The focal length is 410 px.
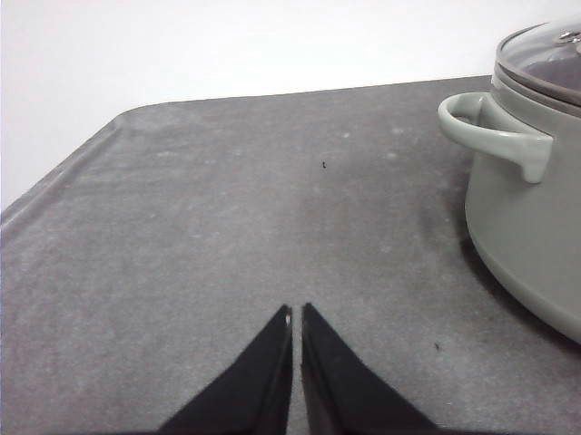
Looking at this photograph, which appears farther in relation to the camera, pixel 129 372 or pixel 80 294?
pixel 80 294

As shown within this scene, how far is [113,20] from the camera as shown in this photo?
0.665m

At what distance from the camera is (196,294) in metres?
0.311

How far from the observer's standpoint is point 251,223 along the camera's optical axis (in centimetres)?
38.5

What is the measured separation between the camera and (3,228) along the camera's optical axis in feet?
1.355

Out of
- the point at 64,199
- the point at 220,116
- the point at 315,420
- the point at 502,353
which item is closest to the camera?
the point at 315,420

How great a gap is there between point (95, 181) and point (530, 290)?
462 mm

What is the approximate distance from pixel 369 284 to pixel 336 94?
46.7cm

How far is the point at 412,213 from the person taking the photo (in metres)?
0.373

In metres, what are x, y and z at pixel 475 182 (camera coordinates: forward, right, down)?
(0.271, 0.113, -0.022)

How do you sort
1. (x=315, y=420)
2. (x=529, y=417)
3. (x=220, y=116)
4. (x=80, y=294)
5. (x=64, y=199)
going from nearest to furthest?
(x=315, y=420) < (x=529, y=417) < (x=80, y=294) < (x=64, y=199) < (x=220, y=116)

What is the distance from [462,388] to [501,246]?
0.084 metres

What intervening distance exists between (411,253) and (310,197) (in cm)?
12.9

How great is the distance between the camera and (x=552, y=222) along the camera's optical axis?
206 mm

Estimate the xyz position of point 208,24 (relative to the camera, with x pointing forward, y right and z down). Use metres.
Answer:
(0.664, -0.150, -0.310)

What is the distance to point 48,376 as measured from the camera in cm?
26.0

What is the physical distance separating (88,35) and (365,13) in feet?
1.477

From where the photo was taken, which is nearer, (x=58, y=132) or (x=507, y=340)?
(x=507, y=340)

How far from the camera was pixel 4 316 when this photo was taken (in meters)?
0.309

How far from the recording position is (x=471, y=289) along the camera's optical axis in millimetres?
287

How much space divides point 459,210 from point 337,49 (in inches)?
16.45

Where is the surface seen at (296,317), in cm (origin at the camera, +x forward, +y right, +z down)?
(11.8, -0.2, 2.9)

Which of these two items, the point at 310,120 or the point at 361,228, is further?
the point at 310,120
